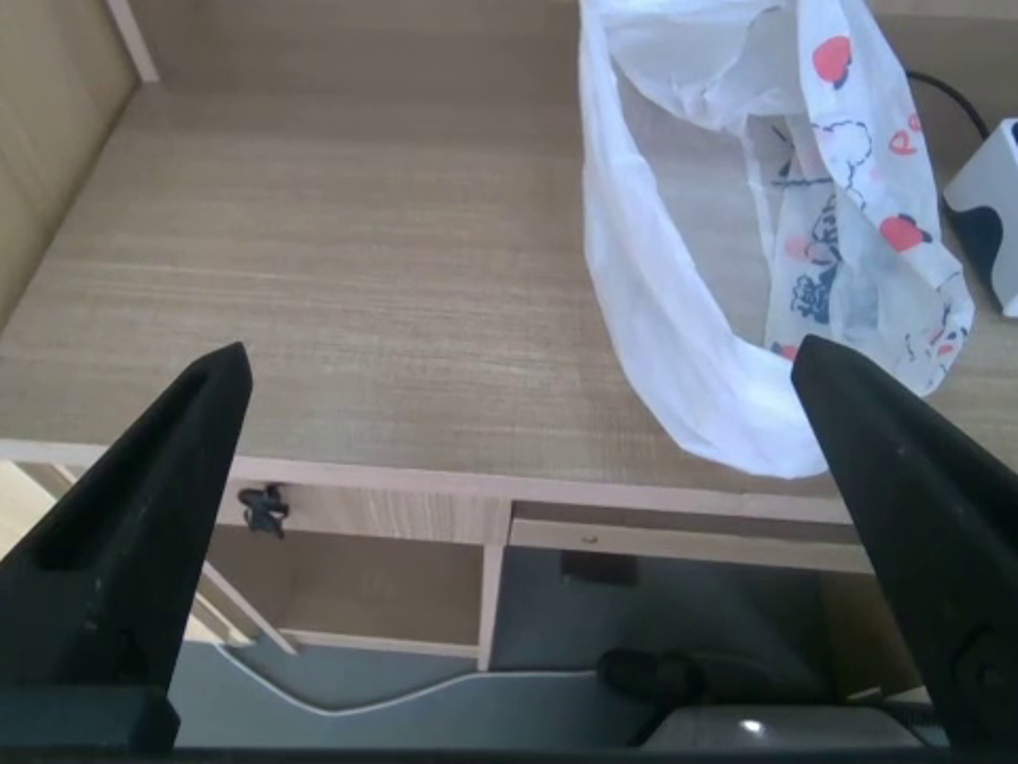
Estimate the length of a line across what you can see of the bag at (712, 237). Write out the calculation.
Physical size ~ 20.3 cm
Opposite edges: (585, 242), (939, 229)
Apparent size = sqrt((939 - 585)**2 + (242 - 229)**2) = 354 px
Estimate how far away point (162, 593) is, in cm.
9.1
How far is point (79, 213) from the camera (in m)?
0.47
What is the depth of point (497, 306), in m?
0.43
